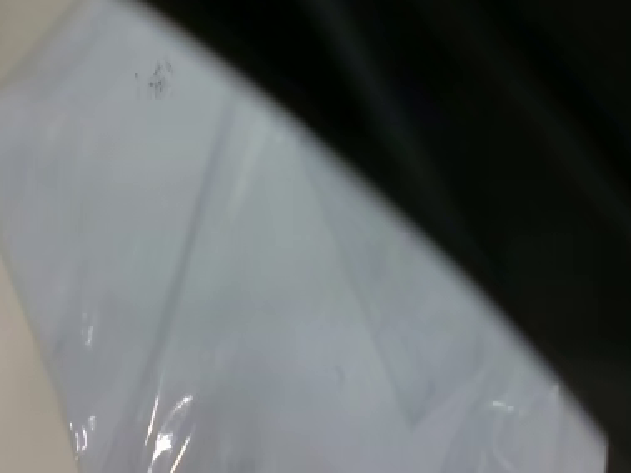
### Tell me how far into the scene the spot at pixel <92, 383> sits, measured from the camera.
Approx. 31.8cm

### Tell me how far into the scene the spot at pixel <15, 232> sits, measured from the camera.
Approx. 35.3cm

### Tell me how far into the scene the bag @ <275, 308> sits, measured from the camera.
Approx. 28.6cm

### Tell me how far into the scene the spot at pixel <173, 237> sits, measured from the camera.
Approx. 31.1cm

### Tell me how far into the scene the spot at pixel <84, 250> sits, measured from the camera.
Approx. 33.2cm

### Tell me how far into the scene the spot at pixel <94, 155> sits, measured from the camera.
Approx. 33.8cm

